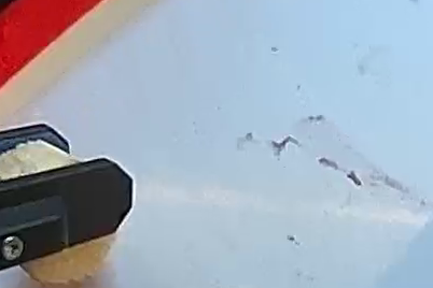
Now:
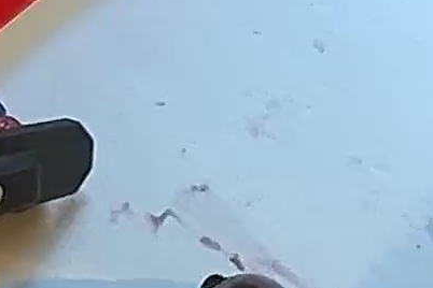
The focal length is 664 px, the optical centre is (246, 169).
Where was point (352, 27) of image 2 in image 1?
out of view
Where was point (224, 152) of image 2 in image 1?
[333, 88]
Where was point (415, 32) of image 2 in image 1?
out of view
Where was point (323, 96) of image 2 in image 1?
[418, 40]
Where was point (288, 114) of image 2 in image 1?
[387, 56]
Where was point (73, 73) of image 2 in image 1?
[187, 27]
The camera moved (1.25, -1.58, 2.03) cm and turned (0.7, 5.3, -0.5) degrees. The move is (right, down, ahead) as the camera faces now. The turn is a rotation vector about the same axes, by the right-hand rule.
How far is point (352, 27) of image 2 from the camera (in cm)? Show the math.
In image 1: out of view, so can't triangulate
Depth ≈ 17.7 cm
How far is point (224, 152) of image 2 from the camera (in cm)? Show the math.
In image 1: (333, 88)
Lens distortion: small
Corrected for the turn = (333, 88) rotated by (-0.7, -5.3, 0.5) degrees = (272, 97)
Disparity in y = 97 - 152 = -55 px
Pixels from centre = 97 - 169 = -72 px
Depth = (focal length × move down - pixels from centre × move ahead) / disparity = (664 × (-1.58) - (-72) × 2.03) / (-55) = (-1049.12 - (-146.16)) / (-55) = -902.96 / (-55) = 16.4 cm
